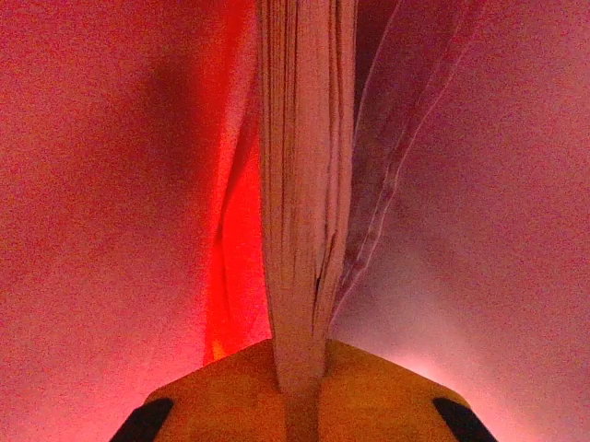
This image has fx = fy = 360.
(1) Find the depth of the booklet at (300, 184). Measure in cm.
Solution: 6.8 cm
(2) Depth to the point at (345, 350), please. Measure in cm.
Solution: 8.3 cm
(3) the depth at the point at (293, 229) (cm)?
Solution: 7.0 cm
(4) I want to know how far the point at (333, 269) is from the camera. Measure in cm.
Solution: 7.5 cm
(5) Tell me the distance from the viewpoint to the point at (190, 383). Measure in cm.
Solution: 6.9 cm
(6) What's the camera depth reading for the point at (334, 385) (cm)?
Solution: 6.8 cm
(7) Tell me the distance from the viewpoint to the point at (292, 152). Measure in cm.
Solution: 6.7 cm
